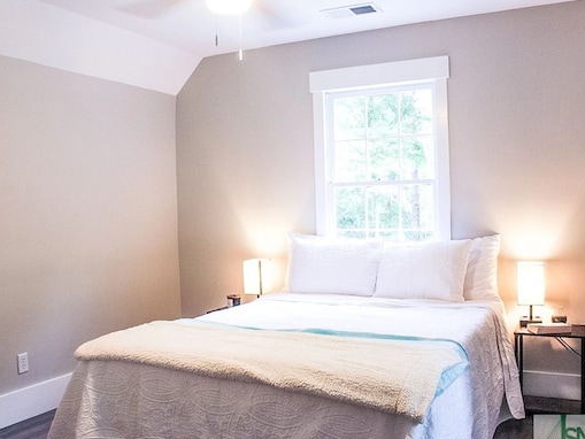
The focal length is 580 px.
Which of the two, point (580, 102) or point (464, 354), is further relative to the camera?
point (580, 102)

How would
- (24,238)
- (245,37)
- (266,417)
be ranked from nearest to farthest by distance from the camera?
(266,417), (24,238), (245,37)

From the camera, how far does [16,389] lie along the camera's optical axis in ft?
11.3

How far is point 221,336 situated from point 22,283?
1.55 meters

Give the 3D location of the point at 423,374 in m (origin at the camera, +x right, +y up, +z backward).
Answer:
(0.47, -0.55, -2.07)

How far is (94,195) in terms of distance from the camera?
159 inches

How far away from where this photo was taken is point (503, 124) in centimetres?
374

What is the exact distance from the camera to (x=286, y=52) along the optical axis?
4362 millimetres

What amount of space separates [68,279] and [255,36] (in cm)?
211

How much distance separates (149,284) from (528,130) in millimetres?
2939

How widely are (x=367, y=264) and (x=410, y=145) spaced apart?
92 cm

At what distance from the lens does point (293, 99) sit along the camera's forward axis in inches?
172

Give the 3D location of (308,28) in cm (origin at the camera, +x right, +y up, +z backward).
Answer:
(11, 131, -396)

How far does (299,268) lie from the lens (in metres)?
4.00

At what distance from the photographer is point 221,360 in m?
2.32

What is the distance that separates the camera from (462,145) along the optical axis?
3.86m

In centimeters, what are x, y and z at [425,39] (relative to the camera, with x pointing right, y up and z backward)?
(90, 121, -392)

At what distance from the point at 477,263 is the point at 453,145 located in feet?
2.66

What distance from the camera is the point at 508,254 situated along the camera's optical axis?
12.3ft

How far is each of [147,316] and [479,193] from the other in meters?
2.61

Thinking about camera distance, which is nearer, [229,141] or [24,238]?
[24,238]

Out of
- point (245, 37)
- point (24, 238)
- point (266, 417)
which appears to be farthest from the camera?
point (245, 37)

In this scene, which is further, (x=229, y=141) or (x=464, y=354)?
(x=229, y=141)
